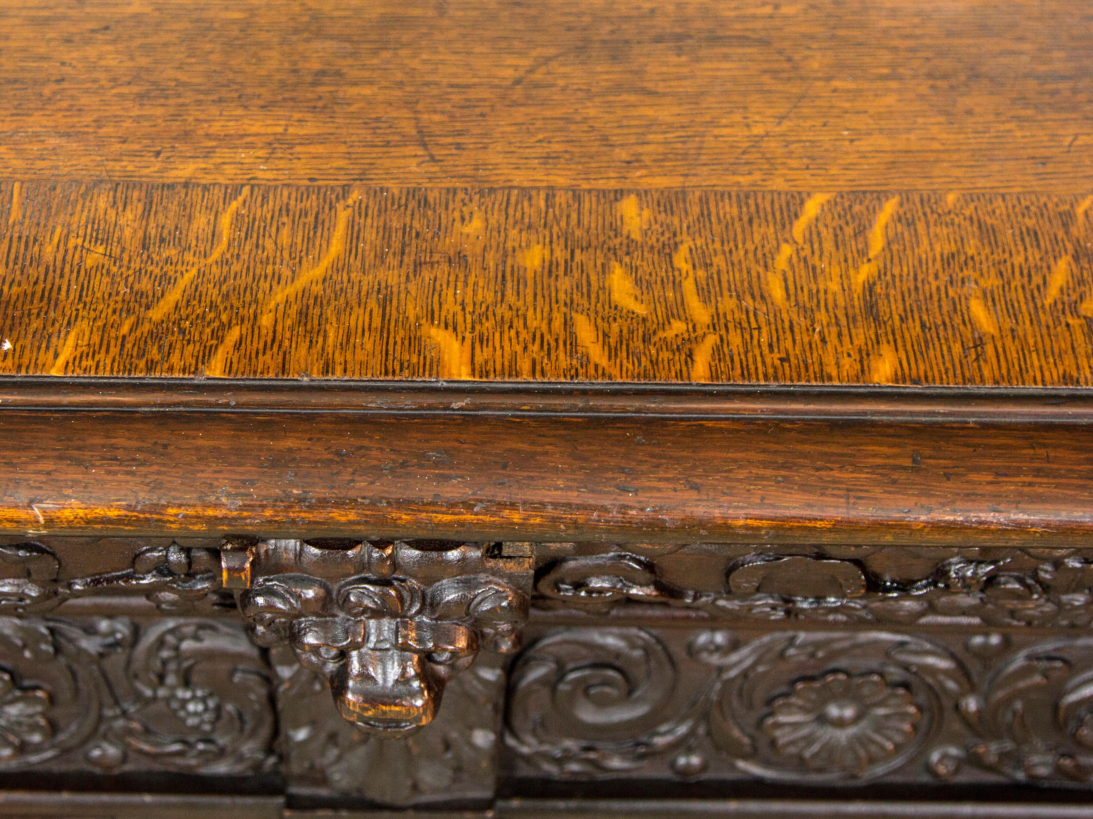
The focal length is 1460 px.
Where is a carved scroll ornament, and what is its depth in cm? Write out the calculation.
Location: (383, 616)
Edges: (239, 606), (521, 626)
Apparent size = sqrt((521 - 239)**2 + (626 - 606)**2) = 283 px
True size ~ 7.8 cm
Distance = focal length * true size / apparent size = 1460 * 7.8 / 283 = 40.2 cm
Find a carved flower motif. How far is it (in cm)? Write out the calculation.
Location: (843, 722)
Edges: (764, 728), (920, 714)
Apparent size = sqrt((920 - 764)**2 + (728 - 714)**2) = 157 px
True size ~ 5.2 cm
Distance = focal length * true size / apparent size = 1460 * 5.2 / 157 = 48.4 cm
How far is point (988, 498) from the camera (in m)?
0.378
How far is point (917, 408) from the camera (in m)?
0.380
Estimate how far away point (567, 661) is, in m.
0.474
